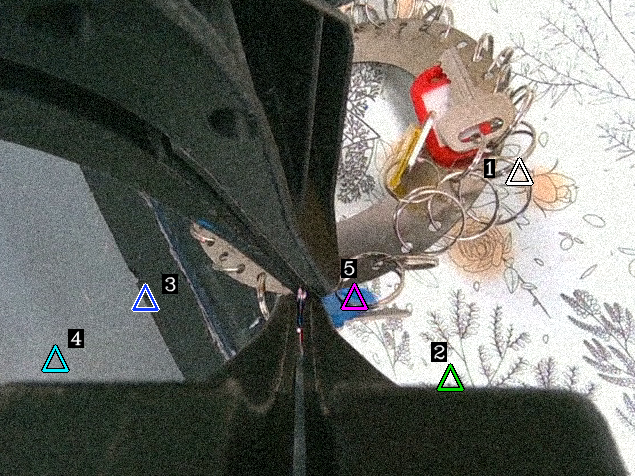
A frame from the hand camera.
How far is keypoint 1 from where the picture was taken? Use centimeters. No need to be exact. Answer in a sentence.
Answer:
The camera is separated from keypoint 1 by 20 cm.
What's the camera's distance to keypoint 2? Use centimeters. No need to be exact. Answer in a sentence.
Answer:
Seen from the camera, keypoint 2 lies at a depth of 23 cm.
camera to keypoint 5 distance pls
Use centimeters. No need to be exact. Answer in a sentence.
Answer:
Seen from the camera, keypoint 5 lies at a depth of 17 cm.
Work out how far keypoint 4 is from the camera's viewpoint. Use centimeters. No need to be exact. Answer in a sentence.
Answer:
The camera depth at keypoint 4 is 43 cm.
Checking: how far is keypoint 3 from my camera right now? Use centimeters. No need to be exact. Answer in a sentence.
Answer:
Keypoint 3 is at a depth of 34 cm.
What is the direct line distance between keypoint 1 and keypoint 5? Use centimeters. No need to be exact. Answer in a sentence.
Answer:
Taking depth into account, keypoint 1 and keypoint 5 are 10 cm apart.
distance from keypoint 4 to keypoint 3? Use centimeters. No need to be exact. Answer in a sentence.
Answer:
Going straight from keypoint 4 to keypoint 3 covers 17 cm.
